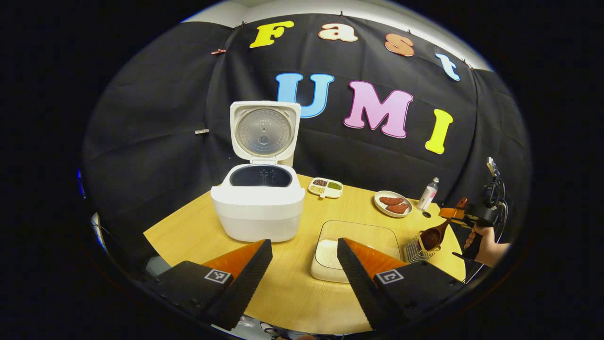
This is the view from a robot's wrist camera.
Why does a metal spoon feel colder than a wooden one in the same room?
Metal conducts heat away from your hand faster than wood does.

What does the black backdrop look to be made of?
Fabric

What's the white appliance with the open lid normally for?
Cooking rice

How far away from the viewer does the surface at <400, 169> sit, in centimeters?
73.6 cm

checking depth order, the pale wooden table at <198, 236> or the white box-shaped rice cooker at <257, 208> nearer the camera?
The white box-shaped rice cooker

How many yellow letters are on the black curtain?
There are two yellow letters on the curtain.

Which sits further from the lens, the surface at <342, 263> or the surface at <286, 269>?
The surface at <286, 269>

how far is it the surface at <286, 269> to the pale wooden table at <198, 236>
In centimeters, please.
30.4 cm

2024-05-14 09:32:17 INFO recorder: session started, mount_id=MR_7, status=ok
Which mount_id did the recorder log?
The logged mount_id is MR_7.

